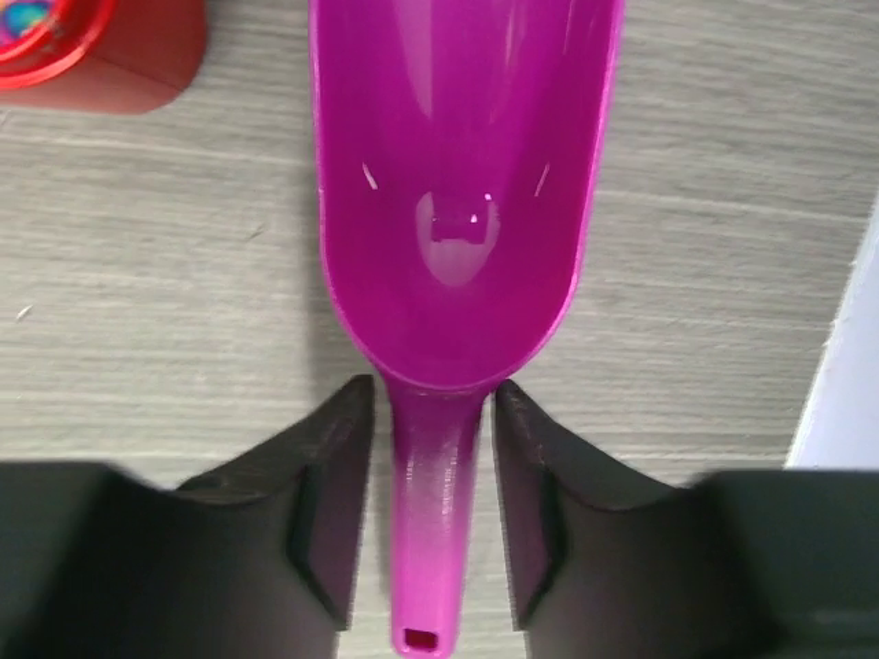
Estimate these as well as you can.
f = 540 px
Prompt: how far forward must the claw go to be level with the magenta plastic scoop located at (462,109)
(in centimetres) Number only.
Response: 4.0

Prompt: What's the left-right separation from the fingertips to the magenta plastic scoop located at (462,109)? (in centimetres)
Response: right 0.8

